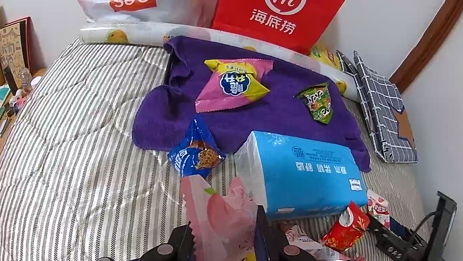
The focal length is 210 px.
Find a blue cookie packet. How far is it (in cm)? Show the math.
Position in the image: (195, 155)
Edge pixels: (182, 138), (213, 167)
Span in pixels = √((213 − 182)² + (167 − 138)²) = 42 px
Real span ≈ 4.4 cm
Depth = focal length × real span ÷ span in pixels = 210 × 4.4 ÷ 42 = 22.0 cm
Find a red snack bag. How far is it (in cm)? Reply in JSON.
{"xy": [351, 224], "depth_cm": 19.7}
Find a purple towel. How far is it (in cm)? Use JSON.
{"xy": [166, 112], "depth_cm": 21.4}
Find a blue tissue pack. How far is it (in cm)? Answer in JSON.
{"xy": [297, 178], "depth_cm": 19.0}
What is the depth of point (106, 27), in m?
0.266
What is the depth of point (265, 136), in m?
0.208
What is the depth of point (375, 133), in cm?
38.8
